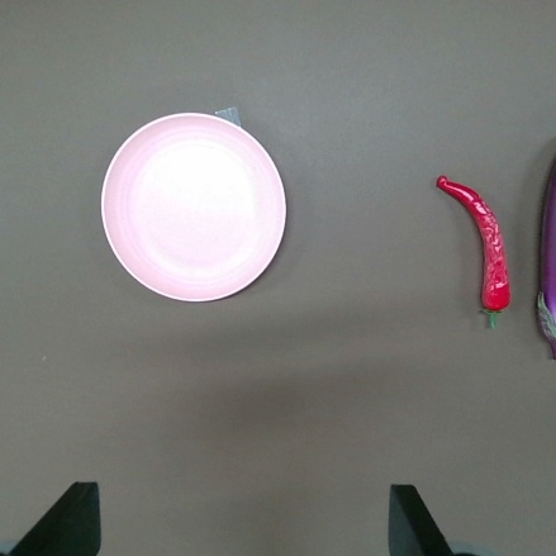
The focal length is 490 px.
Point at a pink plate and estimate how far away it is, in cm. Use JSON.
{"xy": [193, 193], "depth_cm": 53.3}
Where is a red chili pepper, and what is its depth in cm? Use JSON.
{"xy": [494, 281], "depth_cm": 53.7}
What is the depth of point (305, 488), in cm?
60.7
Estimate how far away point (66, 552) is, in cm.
12.7
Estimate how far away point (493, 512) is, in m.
0.609
